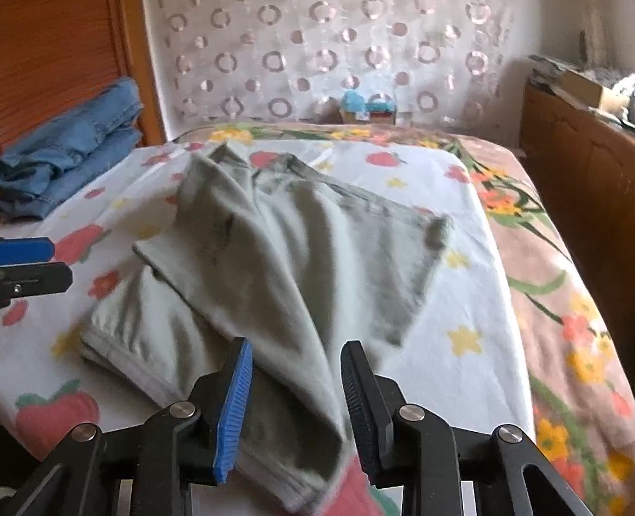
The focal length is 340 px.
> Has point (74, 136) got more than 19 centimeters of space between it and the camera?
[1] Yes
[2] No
[1]
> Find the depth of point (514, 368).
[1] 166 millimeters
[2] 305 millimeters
[1]
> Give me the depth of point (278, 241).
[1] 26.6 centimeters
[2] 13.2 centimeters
[1]
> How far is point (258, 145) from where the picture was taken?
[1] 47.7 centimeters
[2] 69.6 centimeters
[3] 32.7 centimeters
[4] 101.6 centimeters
[1]
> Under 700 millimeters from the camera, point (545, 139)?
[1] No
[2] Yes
[1]
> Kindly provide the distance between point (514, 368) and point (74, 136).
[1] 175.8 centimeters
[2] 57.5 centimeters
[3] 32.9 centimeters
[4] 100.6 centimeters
[2]
